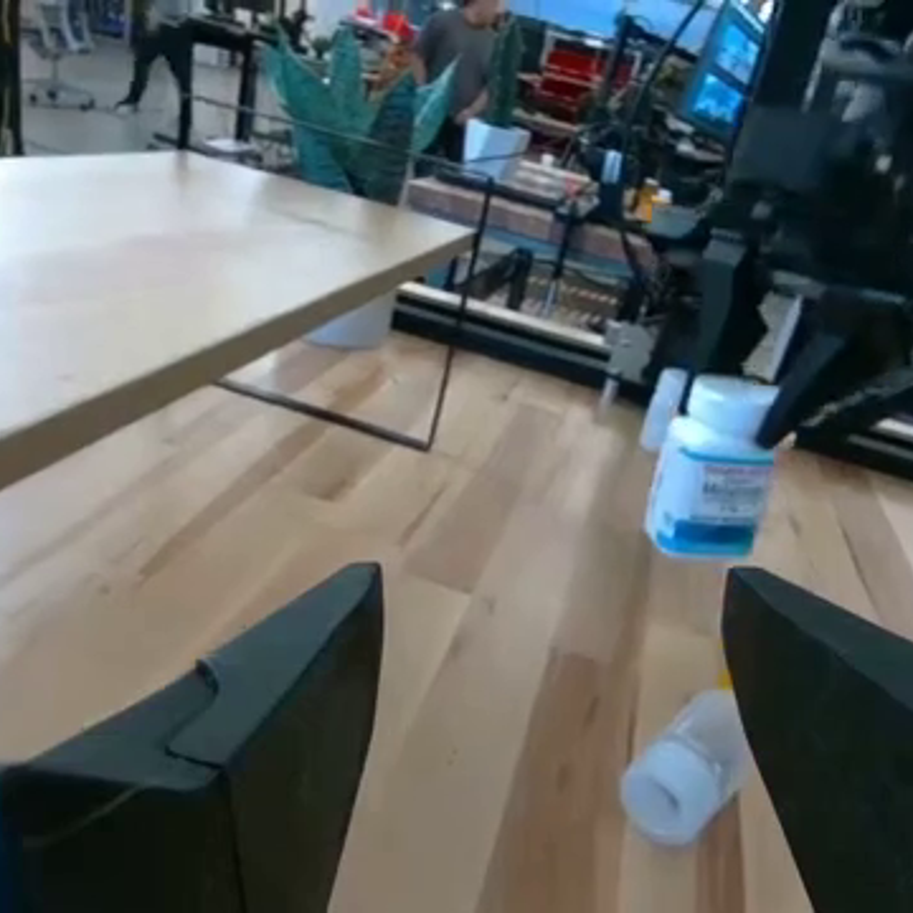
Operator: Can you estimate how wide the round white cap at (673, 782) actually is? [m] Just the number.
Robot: 0.03
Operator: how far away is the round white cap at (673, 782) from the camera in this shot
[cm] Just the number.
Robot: 29
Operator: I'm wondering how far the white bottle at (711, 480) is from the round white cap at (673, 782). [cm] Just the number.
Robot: 14
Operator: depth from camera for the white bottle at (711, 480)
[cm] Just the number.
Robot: 37
